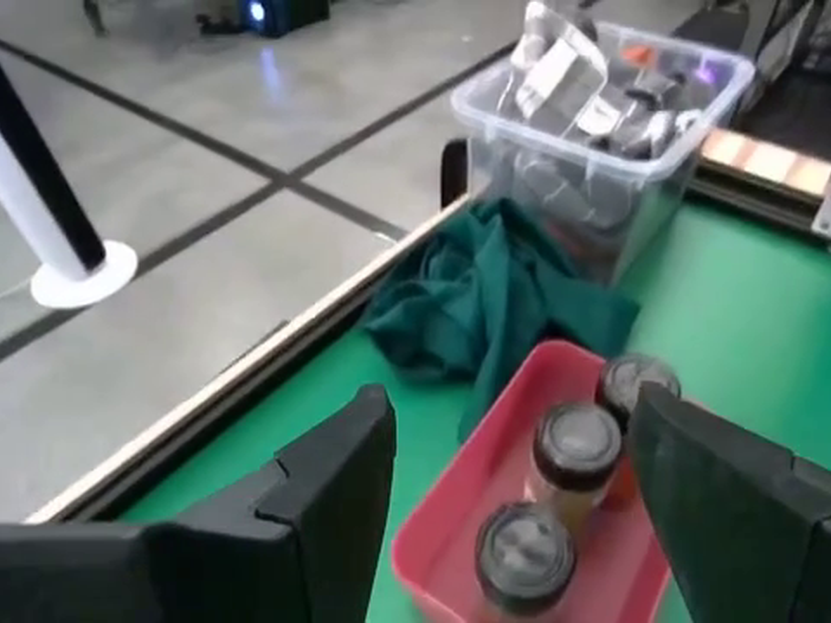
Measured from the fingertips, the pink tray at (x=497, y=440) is 264 mm away.
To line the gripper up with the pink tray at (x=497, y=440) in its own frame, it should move 14 mm to the right and 145 mm down.
